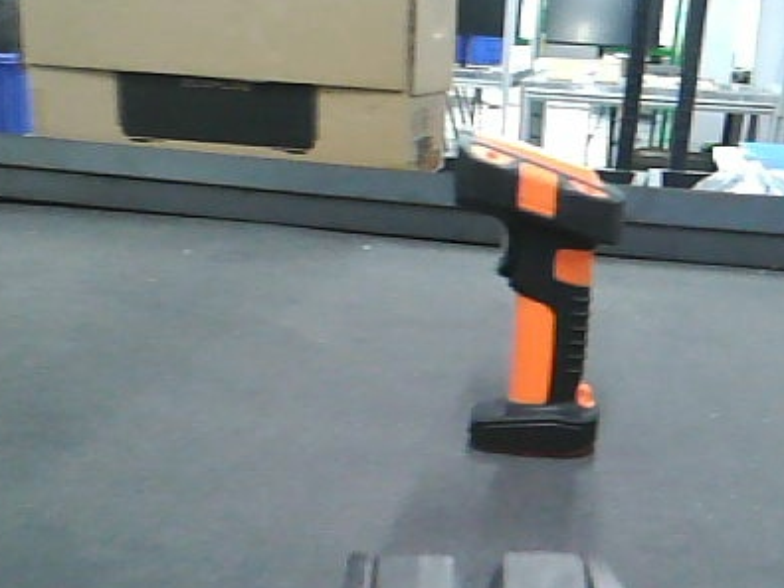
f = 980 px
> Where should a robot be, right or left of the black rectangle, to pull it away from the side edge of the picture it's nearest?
right
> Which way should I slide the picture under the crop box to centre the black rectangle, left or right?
right
